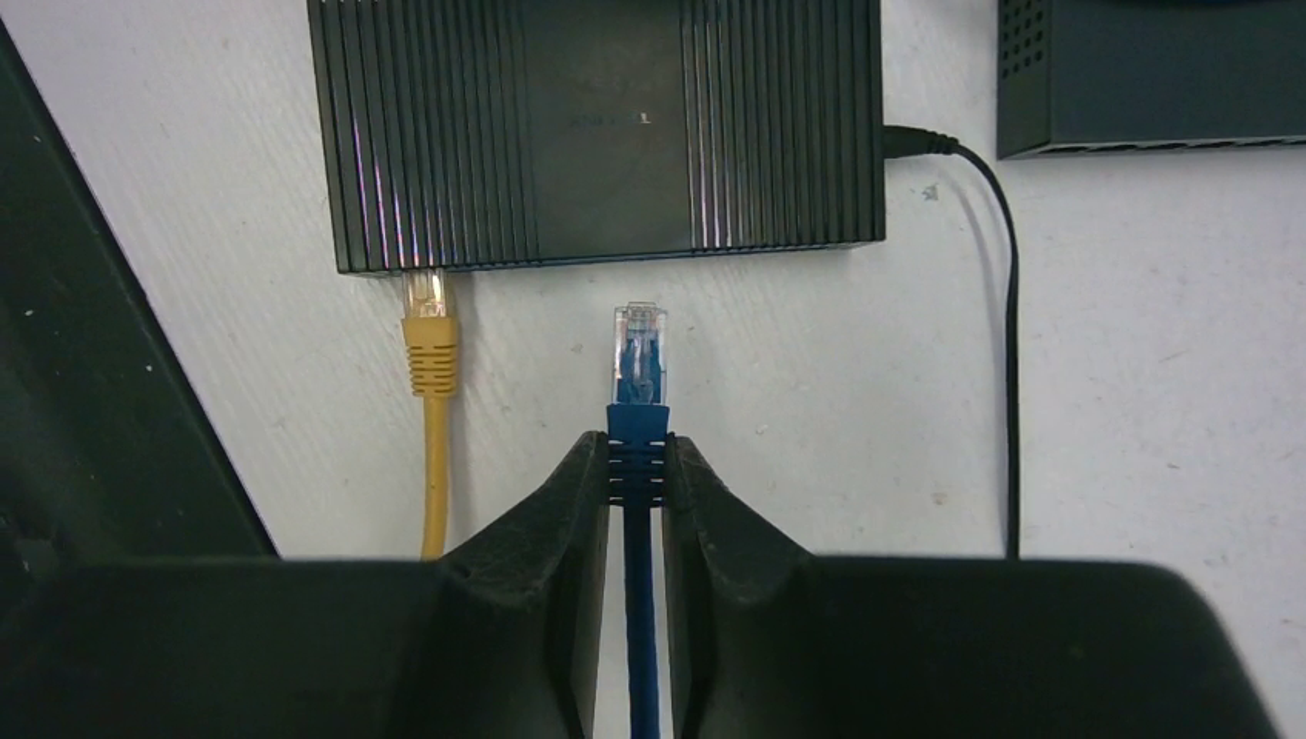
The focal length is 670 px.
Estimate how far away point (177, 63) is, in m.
0.181
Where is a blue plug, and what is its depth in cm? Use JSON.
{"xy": [636, 347], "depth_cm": 14.3}
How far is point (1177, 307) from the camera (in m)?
0.207
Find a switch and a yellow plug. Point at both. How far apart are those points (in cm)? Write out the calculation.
Switch: pixel (598, 131), depth ~ 16.5 cm
Yellow plug: pixel (425, 316), depth ~ 17.9 cm
Difference across the image ~ 6.5 cm
Depth difference = 17.9 - 16.5 = 1.4 cm
Straight-line distance = sqrt(difference across the image**2 + depth difference**2) = sqrt(6.5**2 + 1.4**2) = 6.6 cm
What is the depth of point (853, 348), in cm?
20.2
